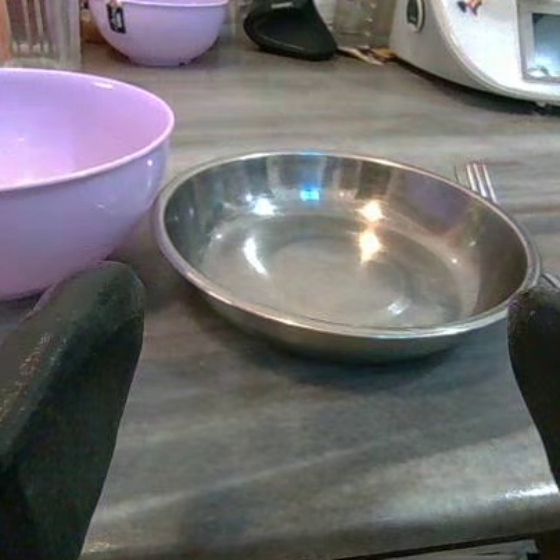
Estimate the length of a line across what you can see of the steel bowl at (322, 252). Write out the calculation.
True size: about 14.3 cm
Endpoints: (155, 227), (530, 285)
Size in the image = sqrt((530 - 155)^2 + (285 - 227)^2) = 379 px
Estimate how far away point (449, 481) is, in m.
0.17
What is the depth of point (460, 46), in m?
0.52
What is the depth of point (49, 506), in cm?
6.6
